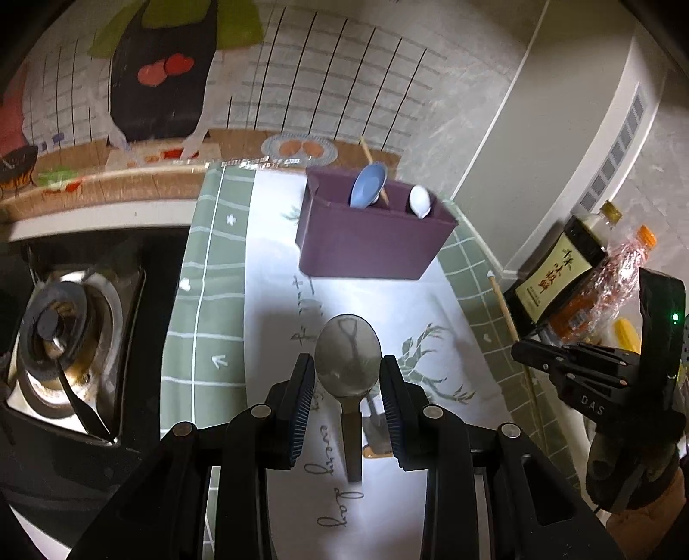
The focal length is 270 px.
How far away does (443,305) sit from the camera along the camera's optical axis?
0.360 m

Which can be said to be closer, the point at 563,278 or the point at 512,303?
the point at 563,278

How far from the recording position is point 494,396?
0.278m

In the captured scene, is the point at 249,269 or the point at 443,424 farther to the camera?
the point at 249,269

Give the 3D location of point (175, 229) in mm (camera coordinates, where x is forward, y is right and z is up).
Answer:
(298, -231, 83)

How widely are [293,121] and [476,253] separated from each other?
1.153ft

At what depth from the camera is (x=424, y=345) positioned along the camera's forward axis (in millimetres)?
304

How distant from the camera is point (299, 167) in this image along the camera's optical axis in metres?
0.375

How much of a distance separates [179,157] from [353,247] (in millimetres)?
298

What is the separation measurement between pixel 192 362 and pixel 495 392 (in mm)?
347

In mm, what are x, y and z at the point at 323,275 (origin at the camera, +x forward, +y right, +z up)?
(318, -26, 20)

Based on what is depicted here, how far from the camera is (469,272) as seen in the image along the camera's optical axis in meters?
0.395

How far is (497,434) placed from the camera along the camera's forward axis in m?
0.060

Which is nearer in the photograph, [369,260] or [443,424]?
[443,424]

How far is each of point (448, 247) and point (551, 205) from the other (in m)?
0.194

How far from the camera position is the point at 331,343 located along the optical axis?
5.21 inches

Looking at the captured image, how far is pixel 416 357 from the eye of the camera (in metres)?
0.290
